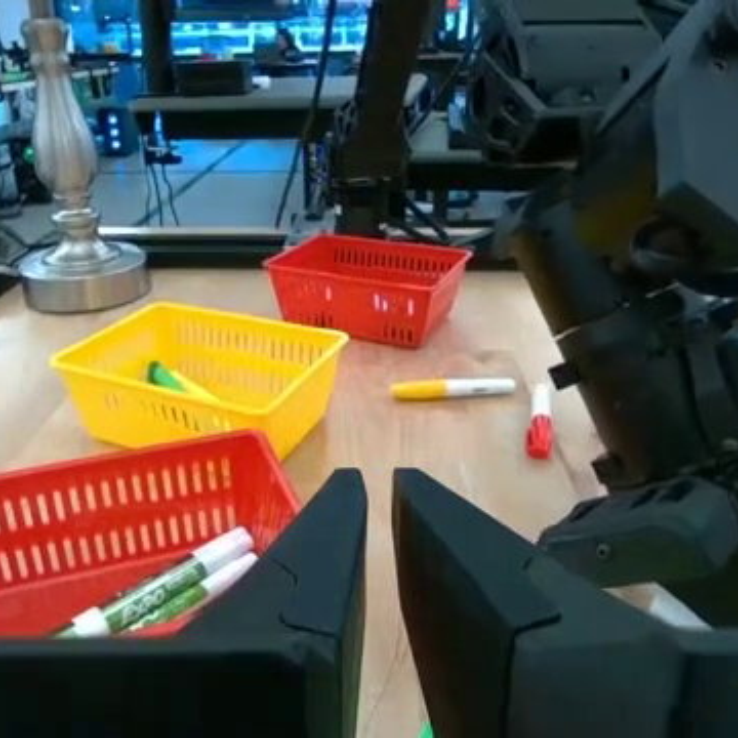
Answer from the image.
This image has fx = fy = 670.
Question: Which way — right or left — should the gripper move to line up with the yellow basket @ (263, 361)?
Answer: Left.

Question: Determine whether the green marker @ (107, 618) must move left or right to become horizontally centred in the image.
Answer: Right.

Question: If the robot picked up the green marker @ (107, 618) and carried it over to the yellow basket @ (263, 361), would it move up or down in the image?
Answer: Up.

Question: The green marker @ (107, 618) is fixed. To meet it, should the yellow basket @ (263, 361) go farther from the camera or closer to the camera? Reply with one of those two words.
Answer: Closer.

